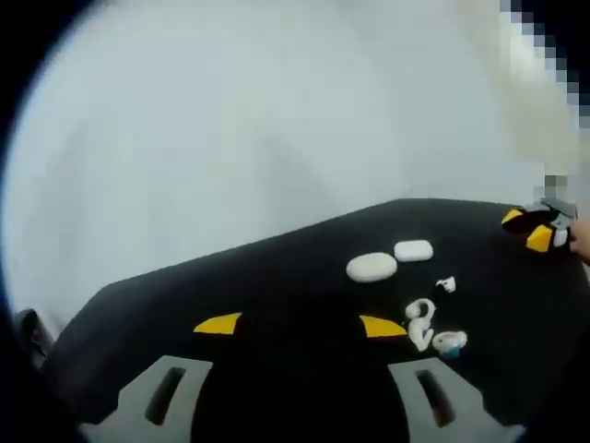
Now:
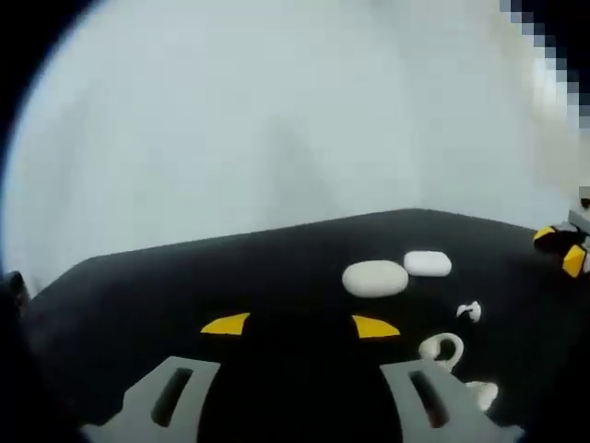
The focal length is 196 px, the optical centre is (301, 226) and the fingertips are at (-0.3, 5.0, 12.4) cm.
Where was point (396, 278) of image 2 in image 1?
[387, 265]
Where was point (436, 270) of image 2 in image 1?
[421, 256]
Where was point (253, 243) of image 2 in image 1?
[259, 250]
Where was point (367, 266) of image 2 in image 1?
[363, 258]
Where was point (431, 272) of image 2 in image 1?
[417, 258]
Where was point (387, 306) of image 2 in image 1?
[382, 287]
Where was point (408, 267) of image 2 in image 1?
[397, 255]
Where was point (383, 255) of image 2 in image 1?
[376, 247]
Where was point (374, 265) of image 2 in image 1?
[369, 257]
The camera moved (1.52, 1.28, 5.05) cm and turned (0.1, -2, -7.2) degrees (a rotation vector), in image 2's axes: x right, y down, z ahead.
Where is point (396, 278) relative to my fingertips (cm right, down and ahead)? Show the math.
Match in image 1: (387, 265)
Lens distortion: too large to triangulate
Estimated depth ≈ 15.8 cm
Right of the camera ≈ 8.6 cm
Down from the camera ≈ 4.7 cm
Offset = (right, down, depth) - fingertips = (8.6, 4.7, 15.8) - (-0.3, 5.0, 12.4) = (8.9, -0.3, 3.4) cm
Would closing now pinch that exact spot? no
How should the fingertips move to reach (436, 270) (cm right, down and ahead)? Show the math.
Match in image 1: (421, 256)
Lens distortion: too large to triangulate
Estimated depth ≈ 17.4 cm
Right of the camera ≈ 14.9 cm
Down from the camera ≈ 4.9 cm
Offset = (right, down, depth) - fingertips = (14.9, 4.9, 17.4) - (-0.3, 5.0, 12.4) = (15.2, -0.1, 5.0) cm
Would closing now pinch that exact spot? no
